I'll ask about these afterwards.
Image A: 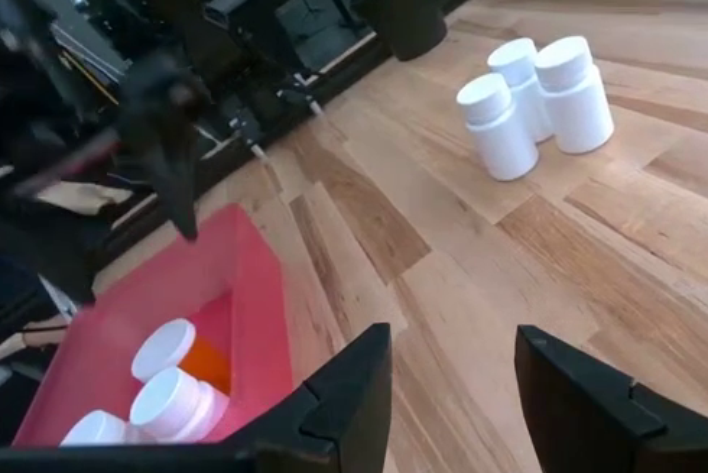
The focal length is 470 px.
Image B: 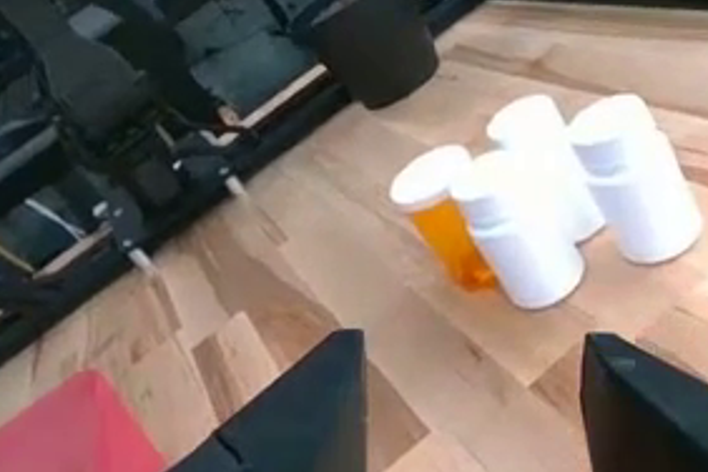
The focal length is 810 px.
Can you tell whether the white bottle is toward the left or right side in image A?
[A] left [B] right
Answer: B
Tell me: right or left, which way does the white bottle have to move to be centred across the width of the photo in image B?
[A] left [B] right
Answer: A
